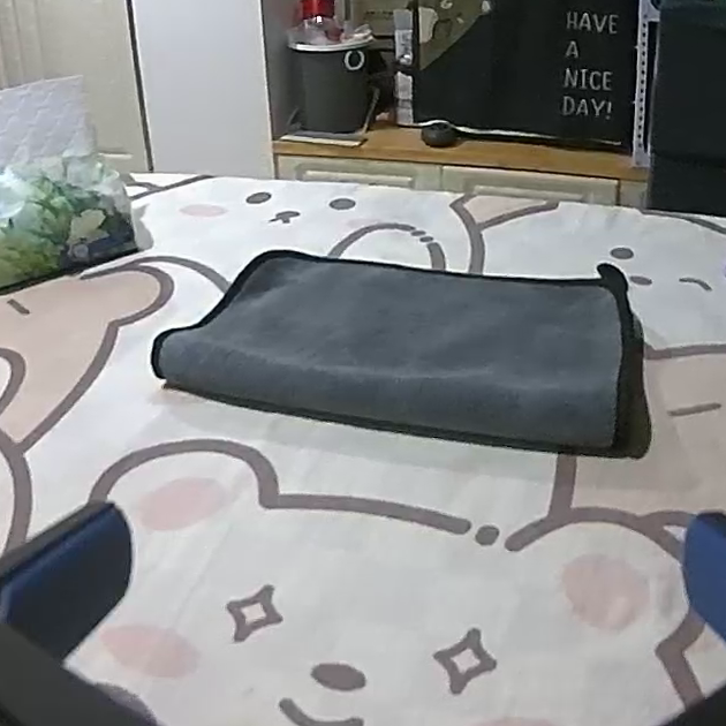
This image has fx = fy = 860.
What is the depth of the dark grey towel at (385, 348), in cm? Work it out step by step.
Physical size ≈ 31.3 cm
Edge pixels: (157, 338), (638, 361)
Apparent size = sqrt((638 - 157)^2 + (361 - 338)^2) = 482 px
Depth = focal length * physical size / apparent size = 860 * 31.3 / 482 = 55.8 cm
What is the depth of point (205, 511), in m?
0.45
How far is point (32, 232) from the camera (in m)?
0.66
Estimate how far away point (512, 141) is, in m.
2.38
